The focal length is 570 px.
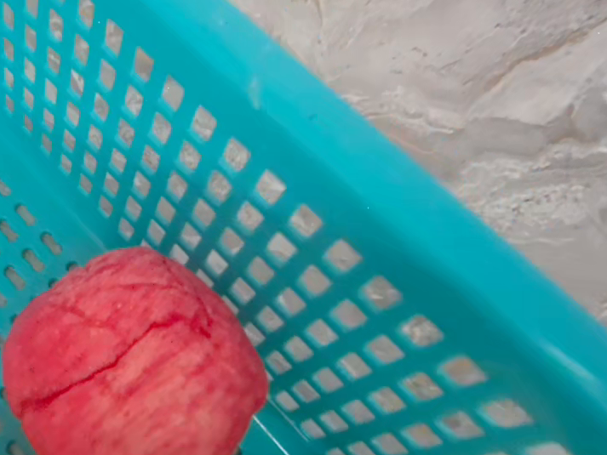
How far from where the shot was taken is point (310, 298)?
15.3cm

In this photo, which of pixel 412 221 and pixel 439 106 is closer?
pixel 412 221

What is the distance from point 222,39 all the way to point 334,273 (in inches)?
2.20

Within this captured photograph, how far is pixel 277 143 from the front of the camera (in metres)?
0.127

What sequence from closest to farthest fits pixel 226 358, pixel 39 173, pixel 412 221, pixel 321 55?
1. pixel 412 221
2. pixel 226 358
3. pixel 39 173
4. pixel 321 55

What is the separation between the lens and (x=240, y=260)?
0.162 metres

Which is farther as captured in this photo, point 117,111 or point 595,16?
point 595,16

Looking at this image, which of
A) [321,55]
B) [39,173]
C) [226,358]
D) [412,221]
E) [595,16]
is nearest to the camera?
[412,221]

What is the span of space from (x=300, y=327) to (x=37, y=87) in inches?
4.28

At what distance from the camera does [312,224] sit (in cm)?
18.0

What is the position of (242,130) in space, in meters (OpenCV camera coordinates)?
(-0.014, -0.020, 0.130)

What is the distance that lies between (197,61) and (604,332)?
89 millimetres

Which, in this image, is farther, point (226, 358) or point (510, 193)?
point (510, 193)

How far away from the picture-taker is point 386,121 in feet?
0.847

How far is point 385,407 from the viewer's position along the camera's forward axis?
0.538 ft

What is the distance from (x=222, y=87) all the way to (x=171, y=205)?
2.00 inches

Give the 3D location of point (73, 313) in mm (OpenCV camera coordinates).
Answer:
(-58, 21, 139)

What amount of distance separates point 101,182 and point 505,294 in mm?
119

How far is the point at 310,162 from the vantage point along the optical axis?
0.126m

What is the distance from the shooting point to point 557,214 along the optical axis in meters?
0.265

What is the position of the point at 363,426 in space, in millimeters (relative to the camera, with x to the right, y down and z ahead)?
(14, 51, 172)

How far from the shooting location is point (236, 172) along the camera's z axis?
0.467 feet

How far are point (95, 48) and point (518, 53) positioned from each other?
0.655 ft
